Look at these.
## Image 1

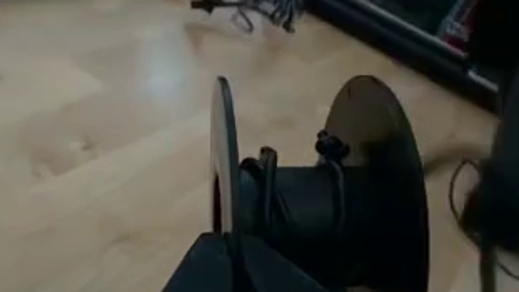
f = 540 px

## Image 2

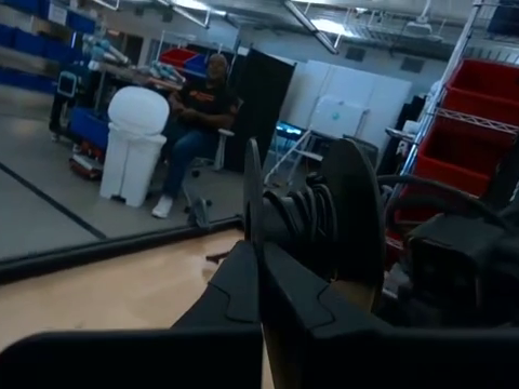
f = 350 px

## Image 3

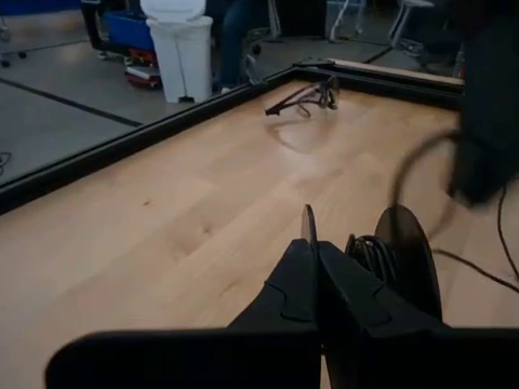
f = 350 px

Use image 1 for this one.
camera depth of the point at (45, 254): 20.5 cm
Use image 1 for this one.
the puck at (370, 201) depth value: 14.1 cm
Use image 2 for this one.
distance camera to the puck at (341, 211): 13.3 cm
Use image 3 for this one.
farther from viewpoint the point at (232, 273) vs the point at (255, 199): the point at (255, 199)
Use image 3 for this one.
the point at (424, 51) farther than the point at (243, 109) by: 209.8 cm
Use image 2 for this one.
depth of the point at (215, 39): 531.6 cm
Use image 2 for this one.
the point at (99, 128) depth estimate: 293.3 cm
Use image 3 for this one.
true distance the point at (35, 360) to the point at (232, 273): 12.3 cm
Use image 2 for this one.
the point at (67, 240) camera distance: 191.9 cm
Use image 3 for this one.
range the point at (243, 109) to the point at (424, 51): 265.6 cm
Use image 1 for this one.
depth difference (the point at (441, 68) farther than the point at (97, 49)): 22.5 cm
